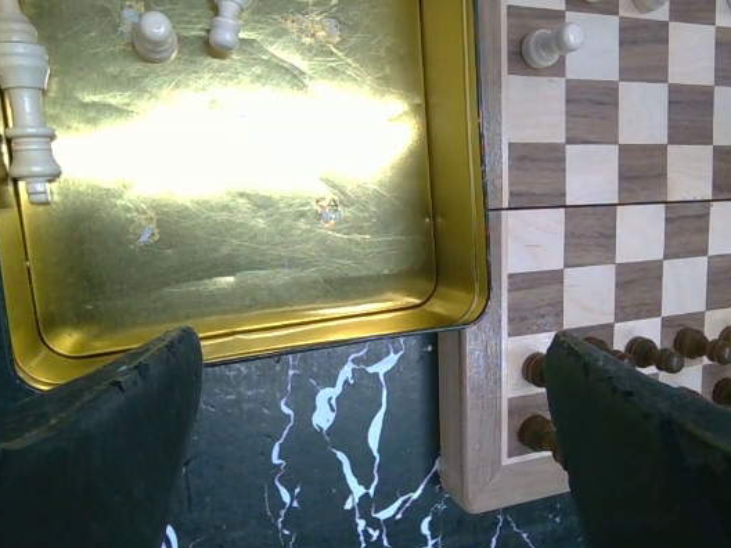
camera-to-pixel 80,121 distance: 22.8 cm
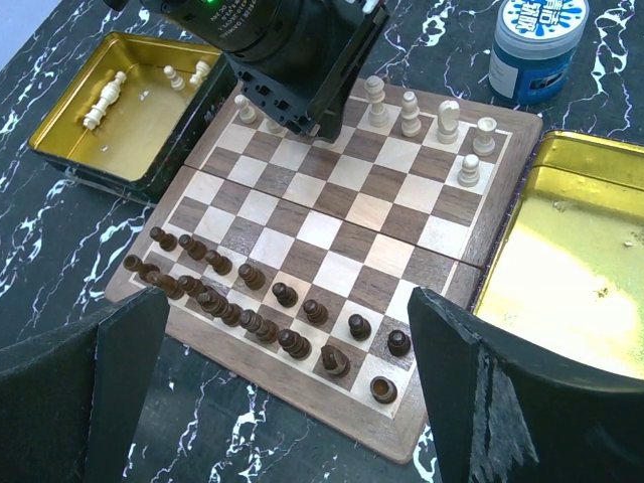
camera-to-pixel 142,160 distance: 46.5 cm
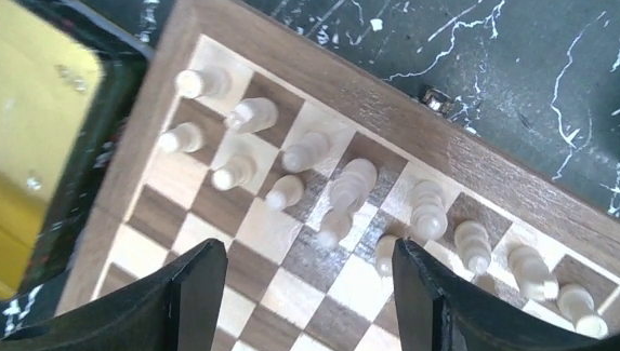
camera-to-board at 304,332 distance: 27.1 cm
